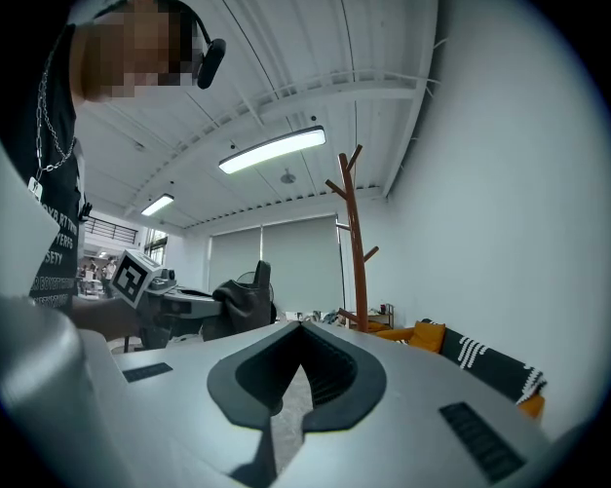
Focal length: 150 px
Can you tell how far the point at column 287, row 206 is from the camera (feet)?
=> Looks like 10.0ft.
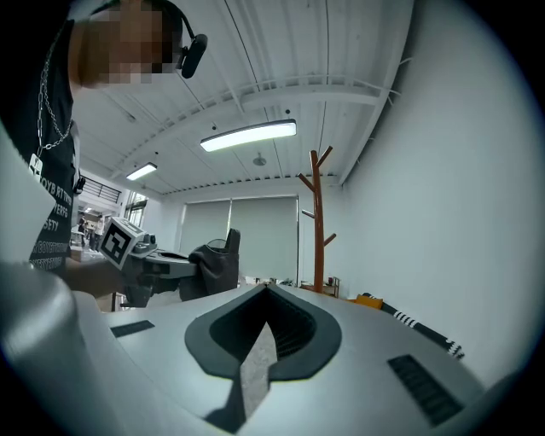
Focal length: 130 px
Can you tell how far the rack at column 318, row 223 is from the camera (feet)?
=> Looks like 1.5ft.
